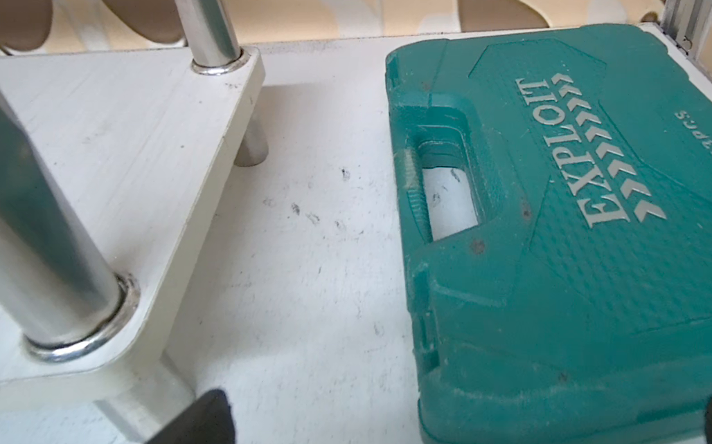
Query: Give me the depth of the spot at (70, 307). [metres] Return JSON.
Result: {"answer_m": 0.162}
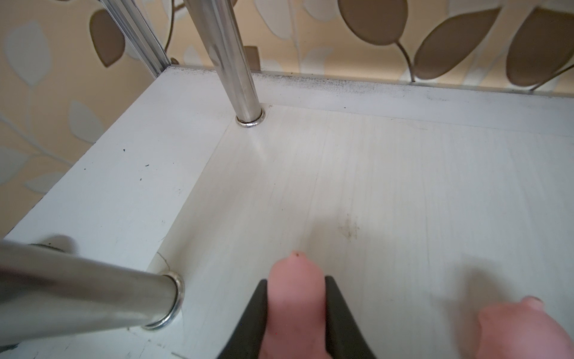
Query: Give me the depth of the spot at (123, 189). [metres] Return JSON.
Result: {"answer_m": 0.276}
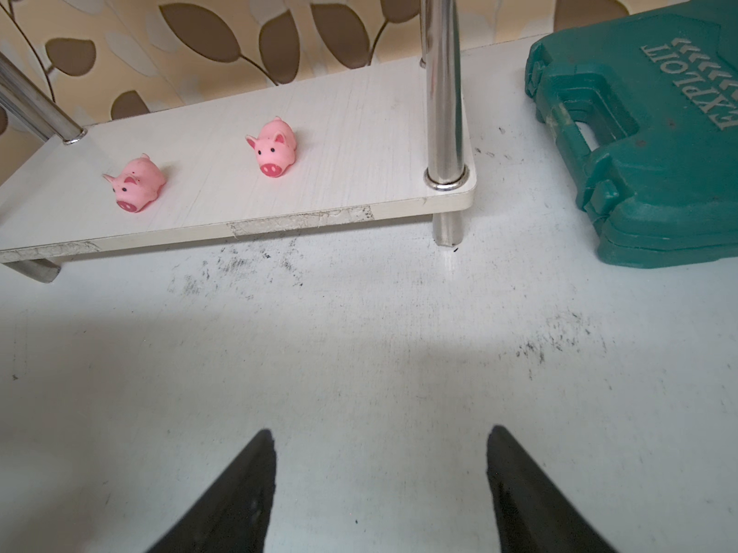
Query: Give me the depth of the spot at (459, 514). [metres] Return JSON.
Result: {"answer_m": 0.174}
